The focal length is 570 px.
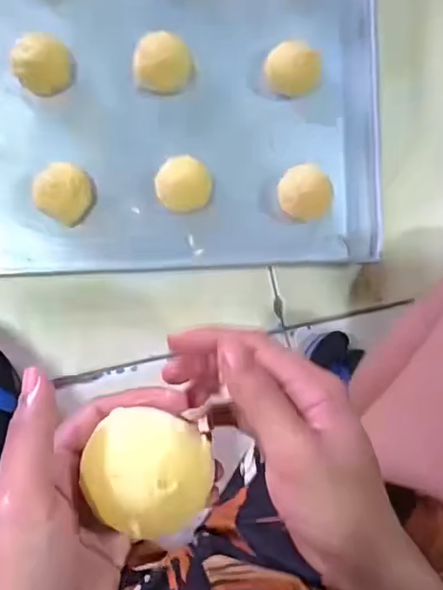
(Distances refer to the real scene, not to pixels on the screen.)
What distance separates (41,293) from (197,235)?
0.612ft

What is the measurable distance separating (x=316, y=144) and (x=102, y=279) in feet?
0.98

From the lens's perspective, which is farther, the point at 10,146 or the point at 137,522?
the point at 10,146

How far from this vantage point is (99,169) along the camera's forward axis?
2.113ft

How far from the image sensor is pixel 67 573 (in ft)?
0.73

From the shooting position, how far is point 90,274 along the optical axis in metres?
0.64

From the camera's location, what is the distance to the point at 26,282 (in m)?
0.63

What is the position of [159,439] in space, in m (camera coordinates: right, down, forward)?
(-0.027, 0.063, 0.245)

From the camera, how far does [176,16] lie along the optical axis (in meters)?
0.67

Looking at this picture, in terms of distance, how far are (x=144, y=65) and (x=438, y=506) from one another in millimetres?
530

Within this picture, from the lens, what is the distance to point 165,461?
9.42 inches

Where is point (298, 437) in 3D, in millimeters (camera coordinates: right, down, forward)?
(34, 62, 248)

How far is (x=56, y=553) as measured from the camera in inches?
8.43

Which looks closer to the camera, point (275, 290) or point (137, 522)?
point (137, 522)

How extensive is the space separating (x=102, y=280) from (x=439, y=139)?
44.6 centimetres

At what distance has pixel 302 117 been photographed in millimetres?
701

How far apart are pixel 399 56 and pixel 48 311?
542mm

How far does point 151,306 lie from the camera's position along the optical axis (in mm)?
641

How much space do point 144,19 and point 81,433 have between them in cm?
55.6

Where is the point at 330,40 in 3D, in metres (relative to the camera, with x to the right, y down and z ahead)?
(0.129, -0.303, 0.712)
